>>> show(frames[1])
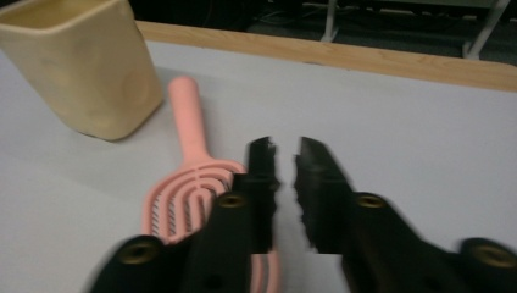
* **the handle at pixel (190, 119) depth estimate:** 9.2 inches.
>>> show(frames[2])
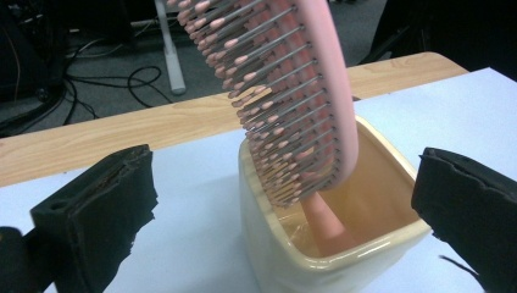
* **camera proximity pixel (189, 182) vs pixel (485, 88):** Pixel (189, 182).
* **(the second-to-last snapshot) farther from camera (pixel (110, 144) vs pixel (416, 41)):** Pixel (416, 41).
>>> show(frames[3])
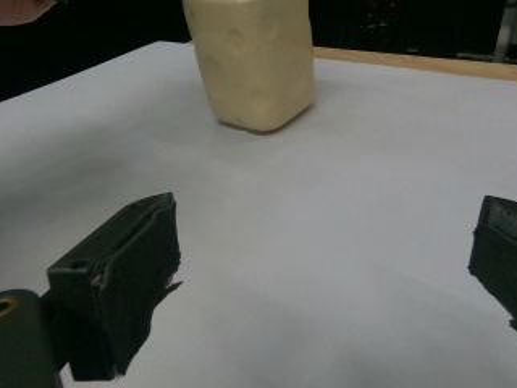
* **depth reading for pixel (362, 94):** 13.7 inches.
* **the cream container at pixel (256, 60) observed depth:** 10.6 inches.
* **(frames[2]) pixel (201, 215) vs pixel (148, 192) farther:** Pixel (201, 215).
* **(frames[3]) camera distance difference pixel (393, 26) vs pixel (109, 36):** 40.3 inches.
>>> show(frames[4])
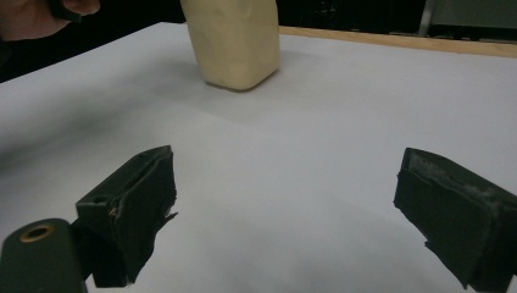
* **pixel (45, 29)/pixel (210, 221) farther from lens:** Pixel (45, 29).
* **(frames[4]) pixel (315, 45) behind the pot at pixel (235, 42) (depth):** 5.0 inches.
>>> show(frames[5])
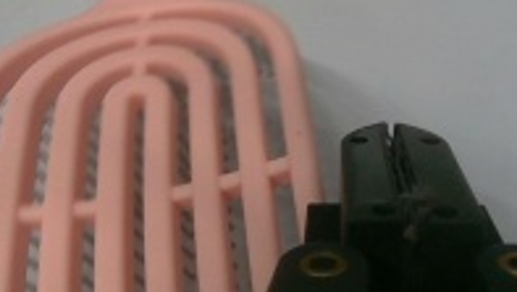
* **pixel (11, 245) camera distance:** 4.2 inches.
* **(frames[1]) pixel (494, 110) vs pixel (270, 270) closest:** Pixel (270, 270).
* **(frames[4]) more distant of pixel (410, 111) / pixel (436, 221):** Pixel (410, 111).
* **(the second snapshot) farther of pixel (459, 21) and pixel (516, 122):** Pixel (459, 21).
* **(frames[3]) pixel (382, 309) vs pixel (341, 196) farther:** Pixel (341, 196).
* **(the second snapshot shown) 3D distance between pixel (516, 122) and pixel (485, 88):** 2.8 inches.
